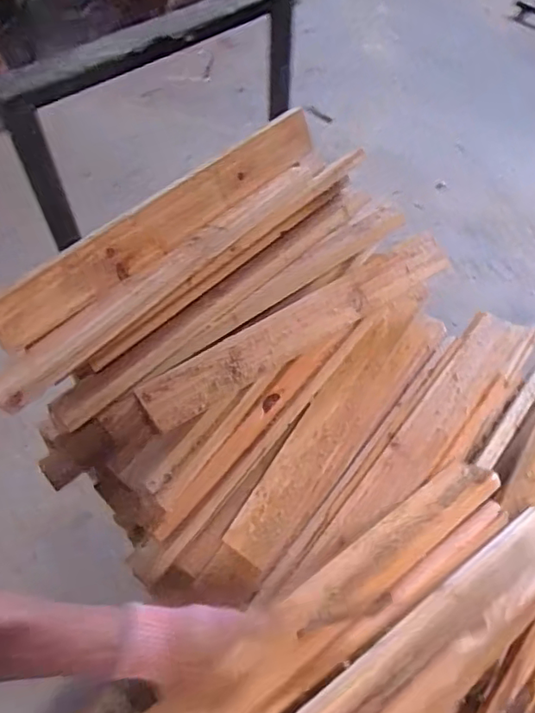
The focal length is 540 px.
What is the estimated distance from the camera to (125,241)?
66.8cm

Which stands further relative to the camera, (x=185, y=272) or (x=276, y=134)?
(x=276, y=134)

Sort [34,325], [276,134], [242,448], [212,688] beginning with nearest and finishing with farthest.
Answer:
[212,688]
[34,325]
[242,448]
[276,134]

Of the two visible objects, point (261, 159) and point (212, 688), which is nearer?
point (212, 688)

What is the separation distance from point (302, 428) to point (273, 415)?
0.043m

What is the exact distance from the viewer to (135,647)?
0.454m

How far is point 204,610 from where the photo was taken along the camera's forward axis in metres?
0.488

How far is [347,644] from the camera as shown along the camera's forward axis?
1.597ft

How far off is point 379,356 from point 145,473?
0.363m

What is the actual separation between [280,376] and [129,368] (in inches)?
7.40

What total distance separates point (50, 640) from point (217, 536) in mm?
250

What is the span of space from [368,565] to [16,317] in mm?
469

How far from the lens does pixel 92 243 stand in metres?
0.647

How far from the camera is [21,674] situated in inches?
16.90

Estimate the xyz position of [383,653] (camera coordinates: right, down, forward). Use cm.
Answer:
(10.6, 27.1, 47.7)

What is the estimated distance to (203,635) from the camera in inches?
18.88

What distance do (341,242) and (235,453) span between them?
1.091 feet

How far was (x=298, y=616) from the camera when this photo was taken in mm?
499

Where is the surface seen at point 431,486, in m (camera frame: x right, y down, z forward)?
(0.197, 0.156, 0.636)

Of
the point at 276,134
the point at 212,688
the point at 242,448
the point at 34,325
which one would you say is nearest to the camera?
the point at 212,688

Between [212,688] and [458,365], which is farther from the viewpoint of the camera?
[458,365]

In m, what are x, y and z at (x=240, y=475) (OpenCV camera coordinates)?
(-0.034, 0.151, 0.684)

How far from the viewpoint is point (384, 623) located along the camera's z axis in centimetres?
50.5
